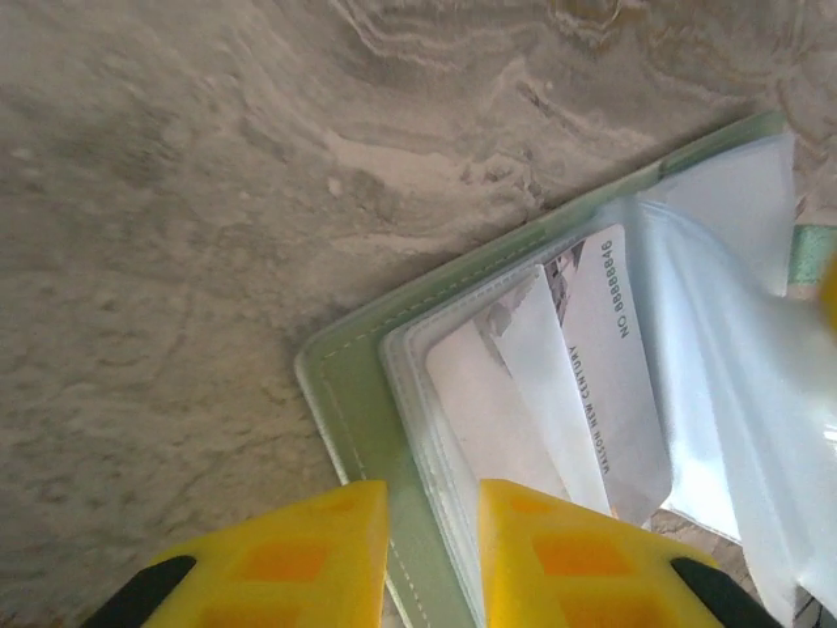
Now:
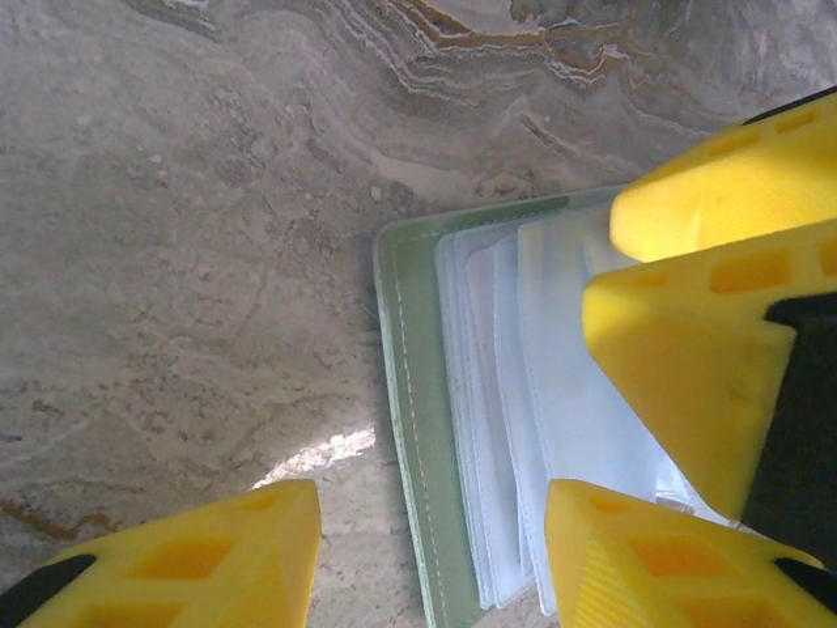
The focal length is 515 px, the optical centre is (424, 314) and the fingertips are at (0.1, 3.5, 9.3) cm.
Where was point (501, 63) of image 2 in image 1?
[493, 15]
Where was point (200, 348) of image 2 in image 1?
[108, 396]
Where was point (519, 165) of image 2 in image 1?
[516, 144]
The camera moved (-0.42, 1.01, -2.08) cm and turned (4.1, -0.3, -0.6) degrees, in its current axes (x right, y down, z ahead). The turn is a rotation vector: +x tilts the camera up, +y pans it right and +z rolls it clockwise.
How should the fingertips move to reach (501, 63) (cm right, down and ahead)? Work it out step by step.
Match in image 1: (493, 15)
Lens distortion: small
Without the rotation = (493, 15) rotated by (-4.1, 0.3, 0.6) degrees = (496, 63)
Parallax in x = 496 - 501 = -5 px, too small to triangulate
Estimated depth: about 12.0 cm
Right of the camera = (x - centre x) * depth / focal length = (501 - 424) * 12.0 / 515 = 1.8 cm
Down from the camera = (y - centre y) * depth / focal length = (63 - 314) * 12.0 / 515 = -5.8 cm
Offset = (right, down, depth) - fingertips = (1.8, -5.8, 12.0) - (0.1, 3.5, 9.3) = (1.7, -9.3, 2.7) cm
Between the fingers? no
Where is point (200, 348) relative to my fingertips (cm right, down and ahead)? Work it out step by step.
Match in image 1: (108, 396)
Lens distortion: small
Without the rotation = (108, 396) rotated by (-4.1, 0.3, 0.6) degrees = (106, 431)
Parallax in x = 106 - 200 = -94 px
Pixels from centre = 106 - 424 = -318 px
Depth = (focal length * move right - pixels from centre * move ahead) / parallax = (515 * (-0.42) - (-318) * (-2.08)) / (-94) = (-216.3 - 661.44) / (-94) = -877.74 / (-94) = 9.3 cm
Right of the camera = (x - centre x) * depth / focal length = (200 - 424) * 9.3 / 515 = -4.0 cm
Down from the camera = (y - centre y) * depth / focal length = (348 - 314) * 9.3 / 515 = 0.6 cm
Offset = (right, down, depth) - fingertips = (-4.0, 0.6, 9.3) - (0.1, 3.5, 9.3) = (-4.1, -2.9, 0.0) cm
Between the fingers? no
